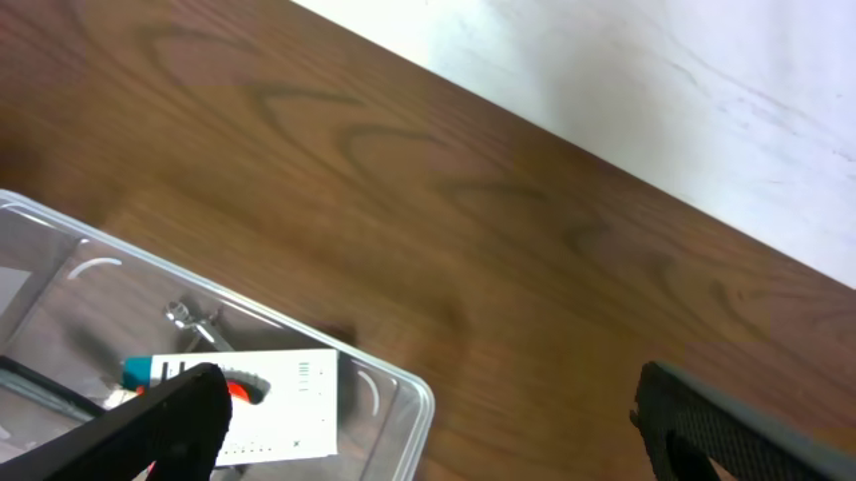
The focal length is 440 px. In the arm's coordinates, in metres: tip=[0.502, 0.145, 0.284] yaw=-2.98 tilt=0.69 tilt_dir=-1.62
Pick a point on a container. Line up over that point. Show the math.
Container: at (400, 381)
Where the gripper would land: (367, 361)
Offset right in the image: about 0.030 m
Offset up in the image: about -0.017 m
Image right, in the arm's axes = (cos(yaw), sin(yaw)) = (cos(-2.98), sin(-2.98)) = (-0.987, -0.161)
Image up, in the arm's axes = (-sin(yaw), cos(yaw)) = (0.161, -0.987)
Move = offset right * image right + offset up * image up = 0.030 * (-0.987, -0.161) + (-0.017) * (0.161, -0.987) = (-0.032, 0.012) m
Goal = tip + move = (0.502, 0.145) + (-0.032, 0.012) = (0.470, 0.157) m
Length of the move = sqrt((-0.032)^2 + 0.012^2) = 0.034 m
Lined up already (within 0.02 m)? 0.034 >= 0.02, so no
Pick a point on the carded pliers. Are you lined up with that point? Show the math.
Carded pliers: at (268, 393)
Where the gripper would land: (367, 361)
Offset right in the image: about -0.074 m
Offset up in the image: about -0.022 m
Image right, in the arm's axes = (cos(yaw), sin(yaw)) = (cos(-2.98), sin(-2.98)) = (-0.987, -0.161)
Image up, in the arm's axes = (-sin(yaw), cos(yaw)) = (0.161, -0.987)
Move = offset right * image right + offset up * image up = -0.074 * (-0.987, -0.161) + (-0.022) * (0.161, -0.987) = (0.069, 0.034) m
Goal = tip + move = (0.502, 0.145) + (0.069, 0.034) = (0.571, 0.179) m
Length of the move = sqrt(0.069^2 + 0.034^2) = 0.077 m
Lined up (within 0.02 m)? 0.077 >= 0.02, so no
